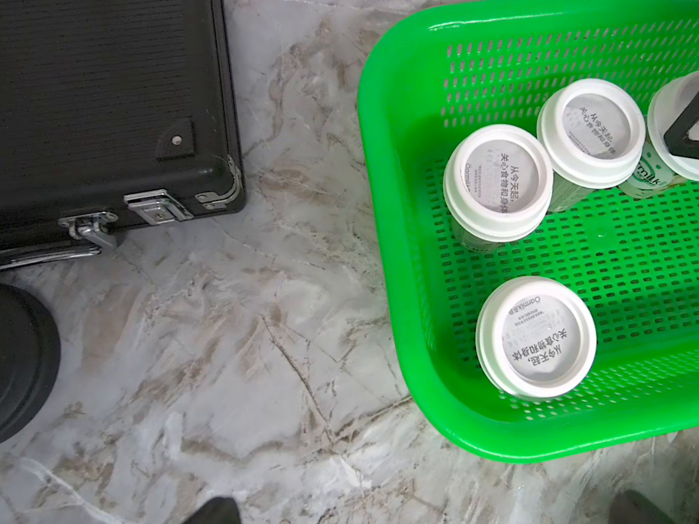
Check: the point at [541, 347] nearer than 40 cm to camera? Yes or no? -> yes
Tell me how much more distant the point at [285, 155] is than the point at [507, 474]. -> around 8.5 cm
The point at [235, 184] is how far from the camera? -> around 31.1 cm
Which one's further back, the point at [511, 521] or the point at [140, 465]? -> the point at [140, 465]
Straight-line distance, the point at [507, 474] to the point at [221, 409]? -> around 21.2 cm
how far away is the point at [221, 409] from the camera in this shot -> around 30.3 cm
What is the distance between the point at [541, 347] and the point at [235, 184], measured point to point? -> around 23.6 cm
